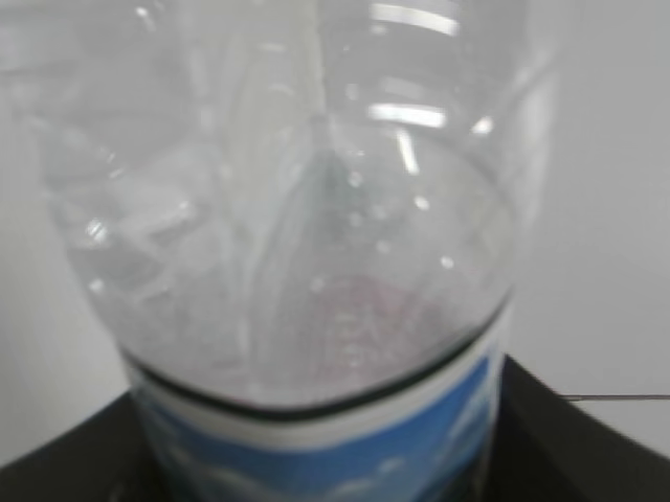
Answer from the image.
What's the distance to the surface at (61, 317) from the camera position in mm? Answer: 221 millimetres.
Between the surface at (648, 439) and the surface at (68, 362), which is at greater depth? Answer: The surface at (648, 439).
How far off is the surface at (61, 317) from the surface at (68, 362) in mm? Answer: 19 millimetres.
